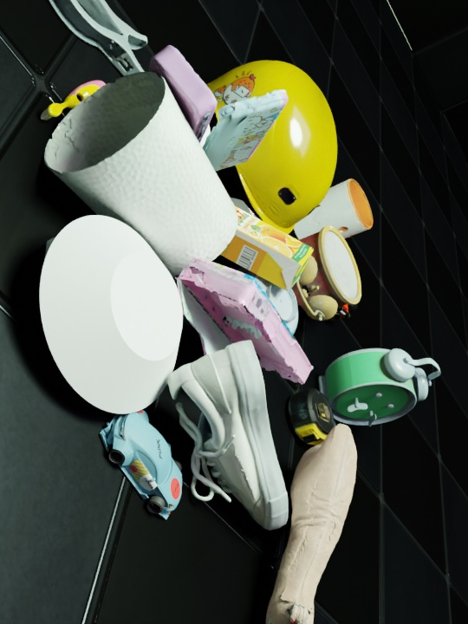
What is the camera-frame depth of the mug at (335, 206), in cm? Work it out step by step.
Edge pixels: (295, 224), (373, 224)
Actual size parallel to the image plane ≈ 12.2 cm
Size in the image = 373 - 295 = 78 px
Focal length ≈ 800 px
Depth = focal length * actual size / size in the image = 800 * 12.2 / 78 = 125.1 cm
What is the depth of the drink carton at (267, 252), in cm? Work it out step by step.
Edge pixels: (235, 209), (312, 251)
Actual size parallel to the image plane ≈ 10.7 cm
Size in the image = sqrt((312 - 235)^2 + (251 - 209)^2) = 88 px
Depth = focal length * actual size / size in the image = 800 * 10.7 / 88 = 97.3 cm
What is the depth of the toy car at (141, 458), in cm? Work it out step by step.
Edge pixels: (112, 417), (177, 506)
Actual size parallel to the image plane ≈ 9.7 cm
Size in the image = sqrt((177 - 112)^2 + (506 - 417)^2) = 110 px
Depth = focal length * actual size / size in the image = 800 * 9.7 / 110 = 70.5 cm
